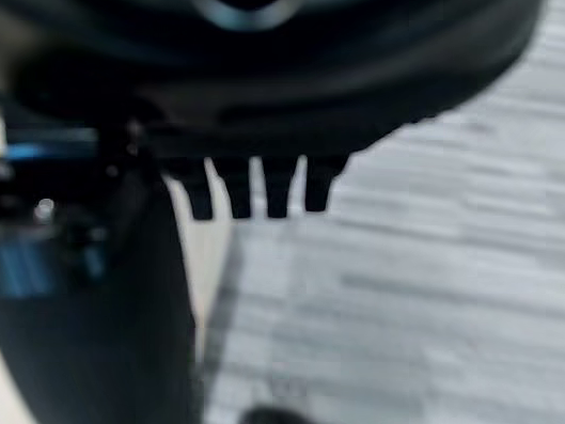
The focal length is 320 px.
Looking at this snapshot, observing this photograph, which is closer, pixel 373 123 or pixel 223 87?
pixel 223 87

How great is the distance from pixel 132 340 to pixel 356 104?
0.07m

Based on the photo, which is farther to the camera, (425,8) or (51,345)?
(51,345)

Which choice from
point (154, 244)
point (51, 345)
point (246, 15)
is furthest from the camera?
point (51, 345)

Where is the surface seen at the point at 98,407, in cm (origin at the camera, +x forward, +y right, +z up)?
(7.7, -4.5, -4.8)

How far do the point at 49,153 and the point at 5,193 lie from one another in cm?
1.0

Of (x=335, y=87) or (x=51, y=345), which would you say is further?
(x=51, y=345)

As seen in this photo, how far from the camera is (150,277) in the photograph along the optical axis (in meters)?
0.06

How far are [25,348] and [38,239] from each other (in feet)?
0.20

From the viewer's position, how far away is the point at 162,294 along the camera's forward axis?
74mm

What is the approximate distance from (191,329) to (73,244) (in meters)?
0.07

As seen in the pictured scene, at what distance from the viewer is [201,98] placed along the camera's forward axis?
39mm

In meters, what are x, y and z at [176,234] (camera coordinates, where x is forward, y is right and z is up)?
(0.071, -0.024, -0.005)

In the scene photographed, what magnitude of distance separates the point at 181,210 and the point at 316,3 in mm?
216

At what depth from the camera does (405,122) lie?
0.06 m

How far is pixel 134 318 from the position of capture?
2.44 inches

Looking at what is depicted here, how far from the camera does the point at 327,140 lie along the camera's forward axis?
0.222 feet

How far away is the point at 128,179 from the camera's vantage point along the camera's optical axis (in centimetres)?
5.0

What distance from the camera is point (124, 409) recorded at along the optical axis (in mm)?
74

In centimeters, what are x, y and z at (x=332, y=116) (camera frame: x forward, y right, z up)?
(6.1, 0.9, 1.8)

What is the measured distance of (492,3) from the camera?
5.3 cm

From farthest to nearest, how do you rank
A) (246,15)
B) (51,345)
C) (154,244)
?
(51,345), (154,244), (246,15)
